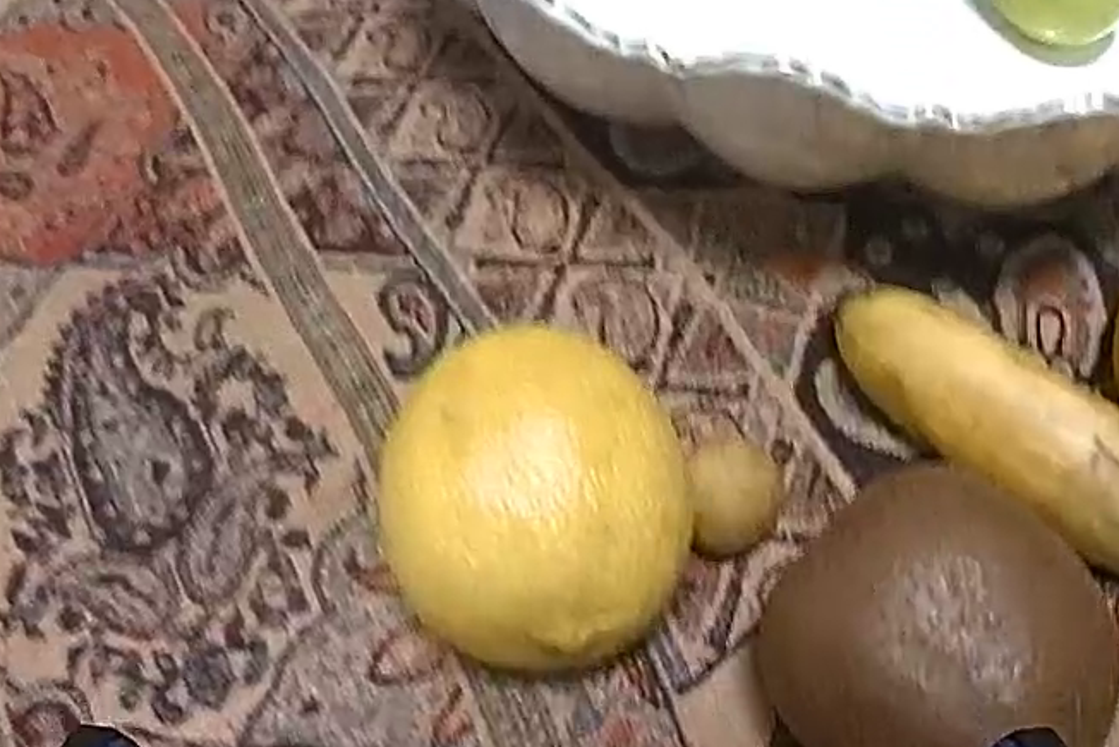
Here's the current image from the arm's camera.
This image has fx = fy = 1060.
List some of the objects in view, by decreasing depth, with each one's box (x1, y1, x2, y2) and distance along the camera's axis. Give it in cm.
- small tan round fruit: [688, 438, 784, 560], 19.8 cm
- small tan round fruit: [376, 325, 690, 673], 16.1 cm

